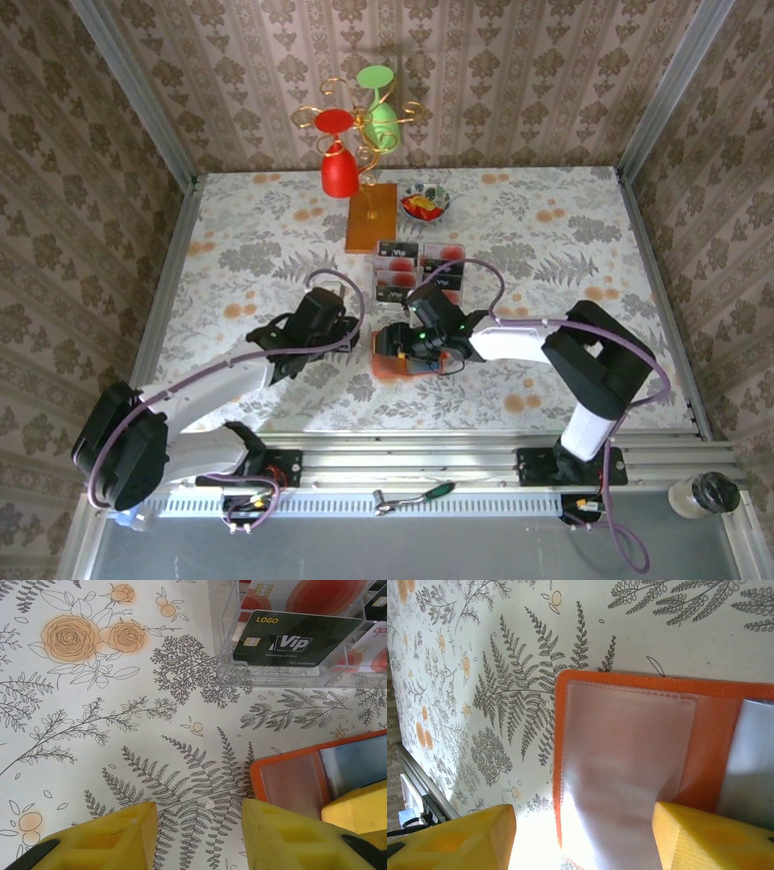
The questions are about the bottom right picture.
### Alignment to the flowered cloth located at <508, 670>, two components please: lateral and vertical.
Left by 5.3 cm, up by 3.6 cm.

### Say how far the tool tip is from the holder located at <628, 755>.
3.1 cm.

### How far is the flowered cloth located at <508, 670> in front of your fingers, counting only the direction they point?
9.8 cm.

